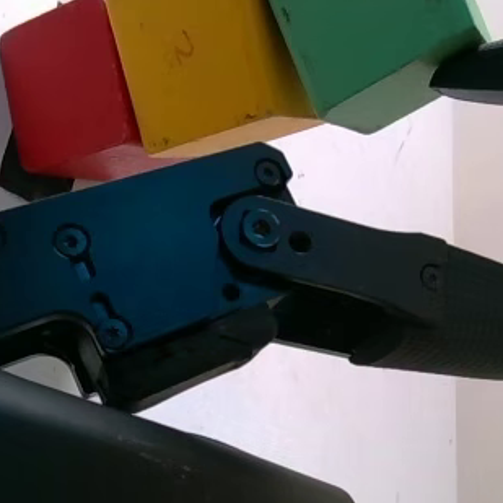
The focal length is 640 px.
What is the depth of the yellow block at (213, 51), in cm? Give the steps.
Actual size: about 4.9 cm
Edge pixels: (128, 82), (277, 29)
Apparent size = sqrt((277 - 128)^2 + (82 - 29)^2) = 158 px
Depth = focal length * actual size / apparent size = 640 * 4.9 / 158 = 19.8 cm
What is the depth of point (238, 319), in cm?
8.6
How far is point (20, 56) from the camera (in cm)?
21.1
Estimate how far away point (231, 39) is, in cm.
18.0
